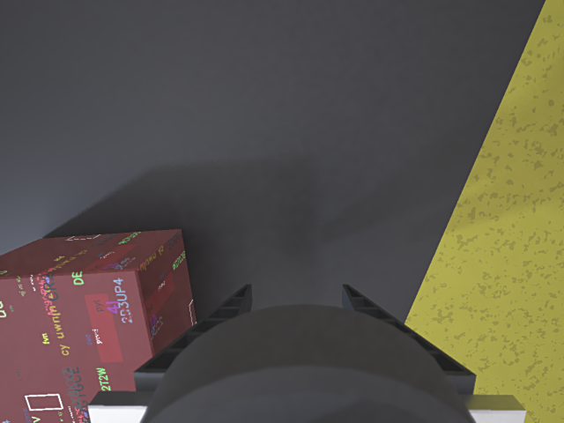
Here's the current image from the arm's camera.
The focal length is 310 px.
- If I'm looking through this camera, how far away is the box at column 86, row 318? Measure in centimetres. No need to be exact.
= 13
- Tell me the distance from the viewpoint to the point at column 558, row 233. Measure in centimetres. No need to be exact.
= 17
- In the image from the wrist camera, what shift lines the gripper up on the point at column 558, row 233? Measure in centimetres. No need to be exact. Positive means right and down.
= (15, -2)
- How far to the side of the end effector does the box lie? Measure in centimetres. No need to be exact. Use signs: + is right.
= -9
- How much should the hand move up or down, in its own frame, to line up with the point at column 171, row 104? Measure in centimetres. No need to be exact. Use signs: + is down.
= -9
